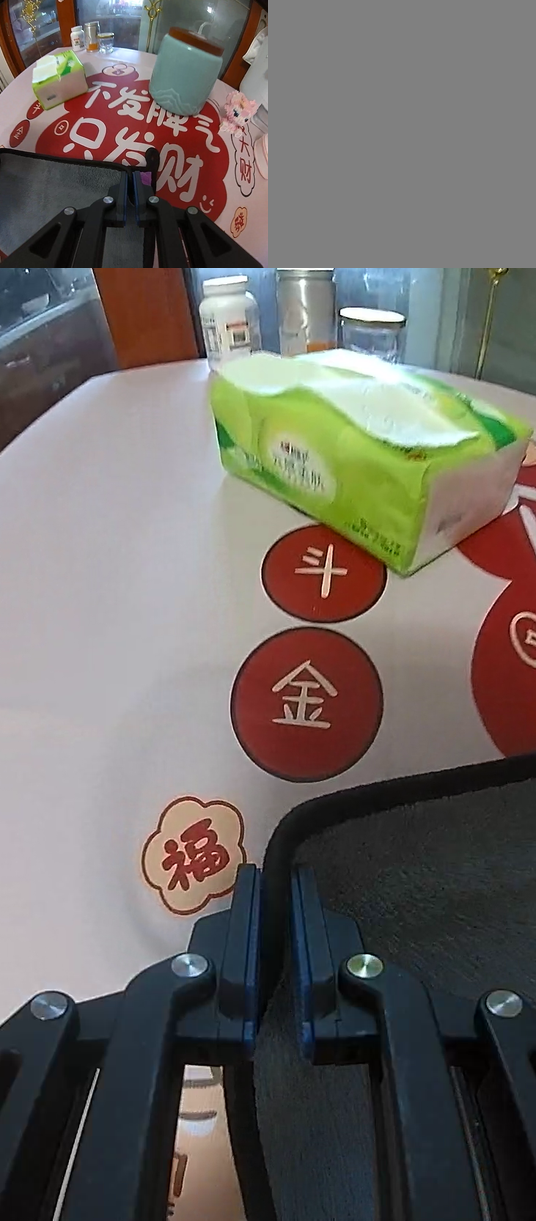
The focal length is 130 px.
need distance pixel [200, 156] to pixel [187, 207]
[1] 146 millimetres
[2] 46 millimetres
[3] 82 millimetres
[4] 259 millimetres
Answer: 3
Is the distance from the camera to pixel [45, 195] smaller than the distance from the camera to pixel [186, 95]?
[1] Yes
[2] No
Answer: 1
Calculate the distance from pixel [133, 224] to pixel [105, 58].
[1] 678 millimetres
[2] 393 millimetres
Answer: 2
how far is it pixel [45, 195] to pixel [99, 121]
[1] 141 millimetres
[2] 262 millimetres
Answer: 1
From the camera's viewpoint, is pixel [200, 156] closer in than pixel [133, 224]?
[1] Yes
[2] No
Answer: 2
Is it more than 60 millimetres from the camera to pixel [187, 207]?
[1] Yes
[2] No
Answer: 1
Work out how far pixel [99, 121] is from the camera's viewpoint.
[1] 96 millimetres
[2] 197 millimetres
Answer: 2
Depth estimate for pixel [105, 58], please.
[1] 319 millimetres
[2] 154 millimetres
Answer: 1
